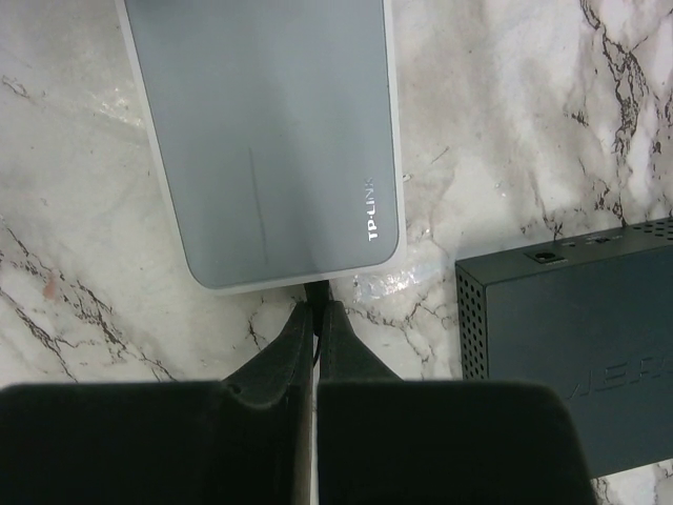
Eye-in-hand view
Can you tell how far the small dark stub seen at (312,287) is from the camera?
A: 311 mm
B: 143 mm
B
Can you tell how far the surface at (321,277) is from the camera?
A: 133 mm
B: 62 mm
A
Can you tell how far the surface at (250,181) is from the camera?
A: 122 mm
B: 190 mm
A
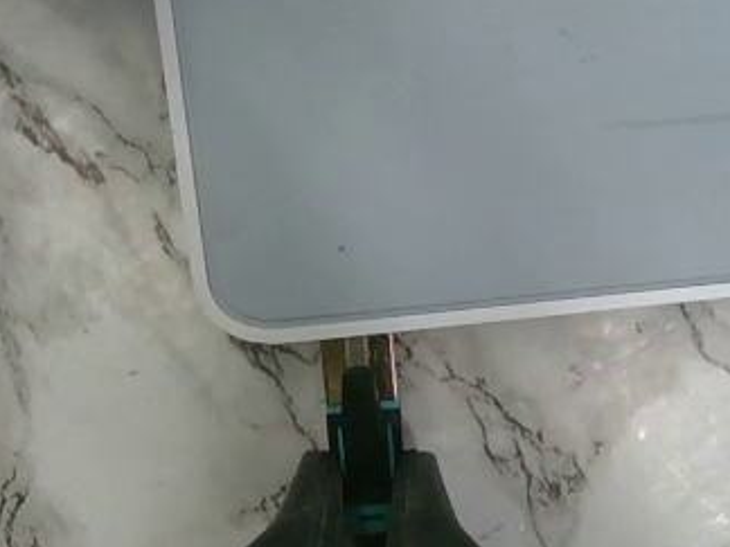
Can you tell how far the plug seen at (366,419) is from the camera?
A: 250 mm
B: 135 mm
C: 463 mm
D: 73 mm
B
Can you tell how far the switch seen at (523,59) is from the camera?
A: 232 mm
B: 124 mm
C: 35 mm
D: 66 mm
B
Can you tell how far the surface at (174,309) is from the camera?
A: 98 mm
B: 152 mm
C: 235 mm
B
